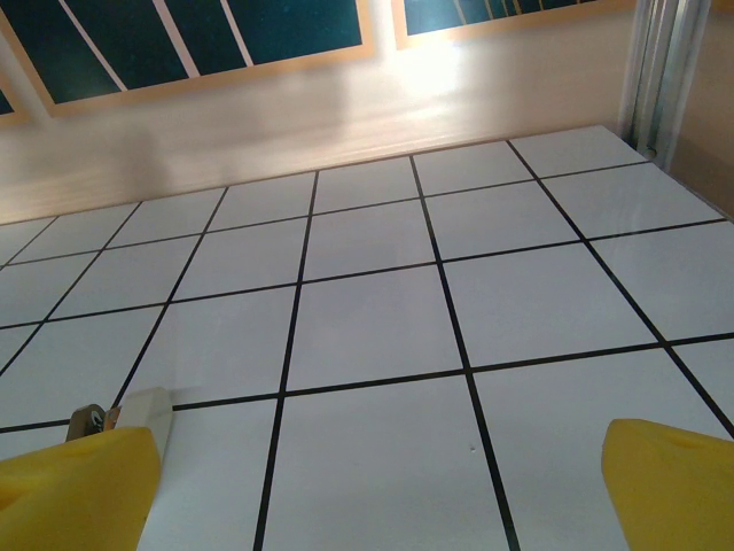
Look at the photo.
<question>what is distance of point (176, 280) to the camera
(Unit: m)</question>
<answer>0.355 meters</answer>
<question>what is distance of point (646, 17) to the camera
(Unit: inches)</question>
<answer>16.0 inches</answer>
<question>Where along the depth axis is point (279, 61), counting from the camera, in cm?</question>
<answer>42.7 centimeters</answer>
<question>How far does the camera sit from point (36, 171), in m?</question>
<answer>0.483 meters</answer>
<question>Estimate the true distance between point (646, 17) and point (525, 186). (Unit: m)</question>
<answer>0.201 meters</answer>
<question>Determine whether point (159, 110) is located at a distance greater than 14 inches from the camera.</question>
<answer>Yes</answer>
